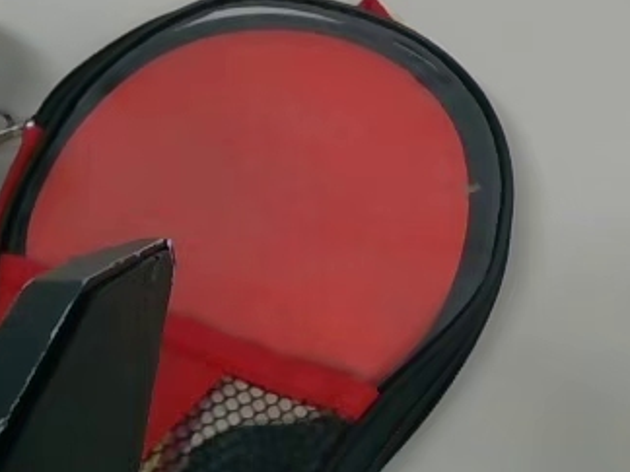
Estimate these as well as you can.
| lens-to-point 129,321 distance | 0.088 meters. |
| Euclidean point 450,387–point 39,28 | 0.221 meters. |
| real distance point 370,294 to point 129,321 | 0.173 meters. |
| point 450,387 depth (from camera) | 0.249 meters. |
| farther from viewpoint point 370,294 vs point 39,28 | Point 39,28. |
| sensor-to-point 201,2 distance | 0.315 meters. |
